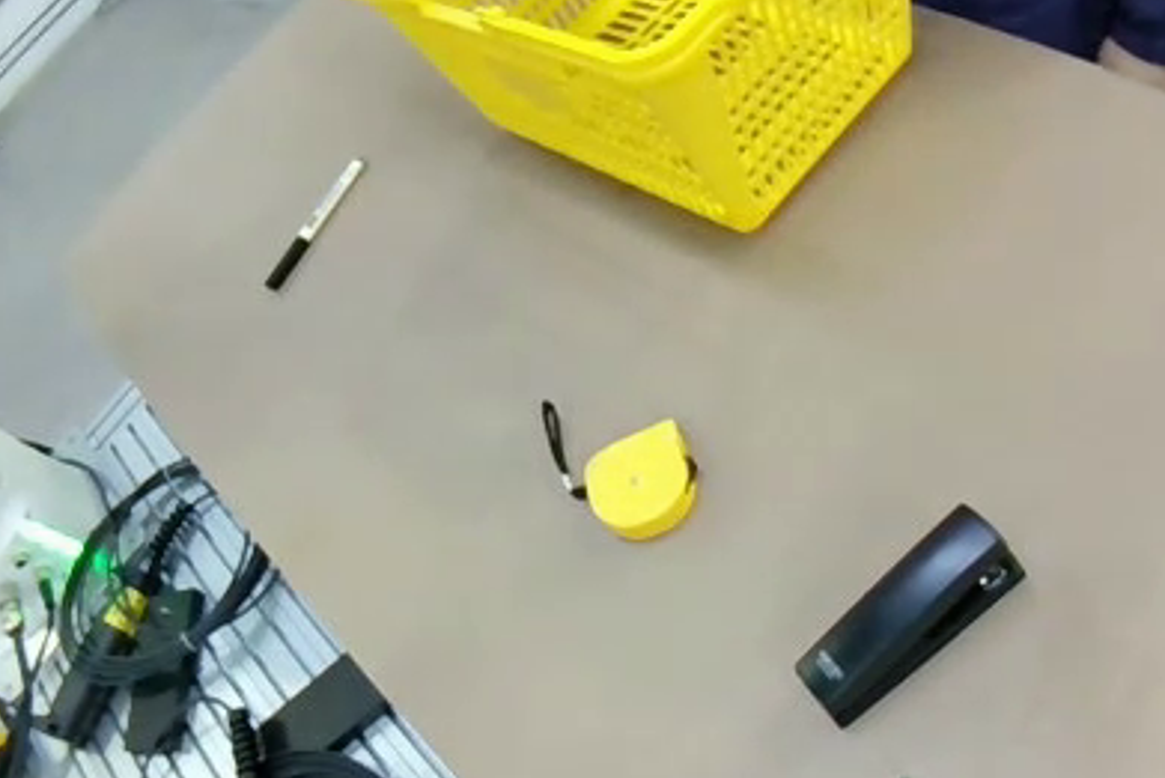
The actual length of the stapler at pixel x=957, y=567 is close to 11 cm.
A string stretched from the basket at pixel x=701, y=28 to the stapler at pixel x=957, y=567 would measure 29 cm.
